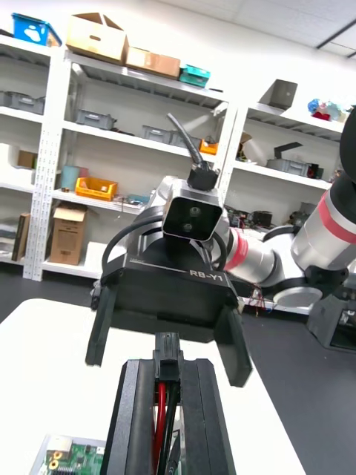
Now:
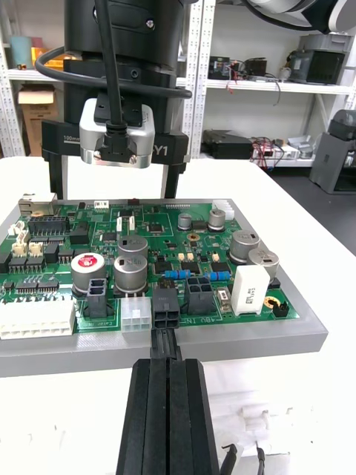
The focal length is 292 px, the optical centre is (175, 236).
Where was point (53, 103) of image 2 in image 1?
[82, 221]
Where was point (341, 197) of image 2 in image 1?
[336, 353]
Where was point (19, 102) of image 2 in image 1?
[54, 215]
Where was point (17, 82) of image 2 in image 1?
[57, 200]
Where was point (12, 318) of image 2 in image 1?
out of view
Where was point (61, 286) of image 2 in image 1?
out of view
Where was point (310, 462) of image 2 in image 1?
out of view
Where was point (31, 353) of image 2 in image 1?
out of view
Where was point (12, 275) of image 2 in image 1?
out of view
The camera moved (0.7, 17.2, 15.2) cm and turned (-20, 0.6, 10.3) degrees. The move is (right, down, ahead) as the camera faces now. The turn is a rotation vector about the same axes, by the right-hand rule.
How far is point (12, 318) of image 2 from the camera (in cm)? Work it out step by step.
In image 1: out of view, so can't triangulate
Estimated depth ≈ 13.2 cm
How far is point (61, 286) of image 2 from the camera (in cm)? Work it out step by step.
In image 1: out of view, so can't triangulate
Estimated depth ≈ 16.9 cm
